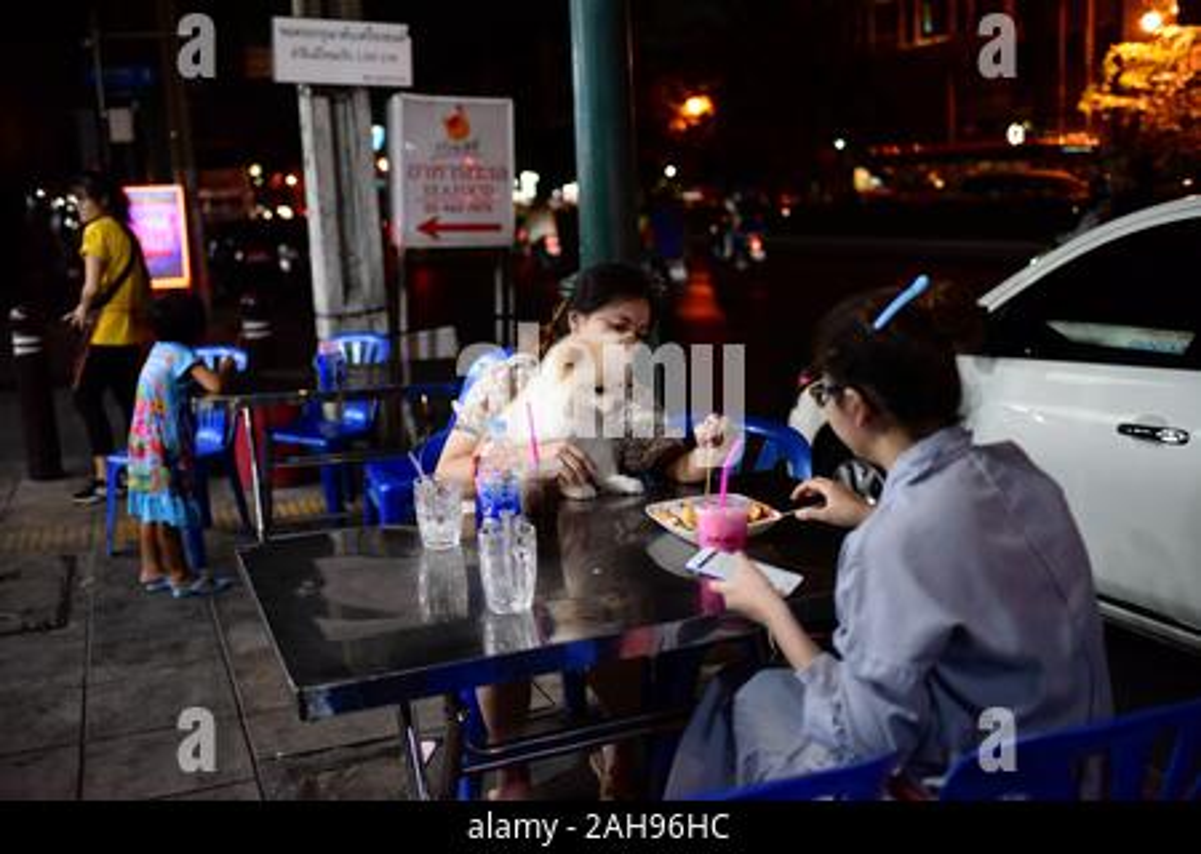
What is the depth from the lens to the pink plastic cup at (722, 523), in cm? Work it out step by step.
Edges: (728, 494), (728, 551)
True size parallel to the image plane ≈ 13.3 cm
Size in pixels = 551 - 494 = 57 px
Focal length ≈ 1160 px
Distance = focal length × true size / size in pixels = 1160 × 13.3 / 57 = 270.7 cm
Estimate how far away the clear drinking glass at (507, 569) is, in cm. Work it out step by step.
Edges: (505, 511), (511, 614)
True size parallel to the image plane ≈ 21.8 cm
Size in pixels = √((511 - 505)² + (614 - 511)²) = 103 px
Distance = focal length × true size / size in pixels = 1160 × 21.8 / 103 = 245.5 cm
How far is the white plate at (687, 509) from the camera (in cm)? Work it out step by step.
Edges: (659, 526), (778, 510)
True size parallel to the image plane ≈ 30.1 cm
Size in pixels = √((778 - 659)² + (526 - 510)²) = 120 px
Distance = focal length × true size / size in pixels = 1160 × 30.1 / 120 = 291.0 cm
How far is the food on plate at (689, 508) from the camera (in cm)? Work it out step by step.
Edges: (645, 512), (781, 515)
True size parallel to the image plane ≈ 34.8 cm
Size in pixels = √((781 - 645)² + (515 - 512)²) = 136 px
Distance = focal length × true size / size in pixels = 1160 × 34.8 / 136 = 296.8 cm
